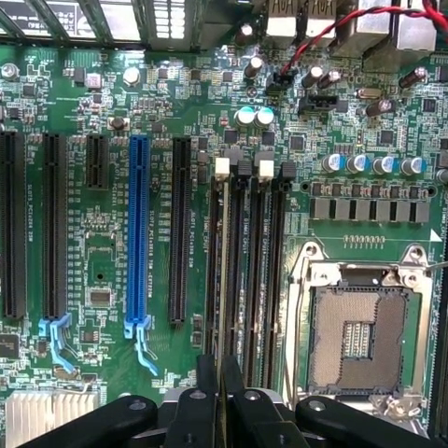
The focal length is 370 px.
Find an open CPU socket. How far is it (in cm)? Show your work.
Location: (358, 337)
Edges: (285, 324), (429, 334)
Apparent size = √((429 − 285)² + (334 − 324)²) = 144 px
True size ≈ 8.0 cm
Depth = focal length × true size / apparent size = 370 × 8.0 / 144 = 20.6 cm
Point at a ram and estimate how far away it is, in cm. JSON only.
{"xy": [218, 308], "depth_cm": 19.2}
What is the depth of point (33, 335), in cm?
19.1
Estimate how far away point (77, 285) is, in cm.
19.0
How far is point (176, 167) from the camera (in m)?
0.180
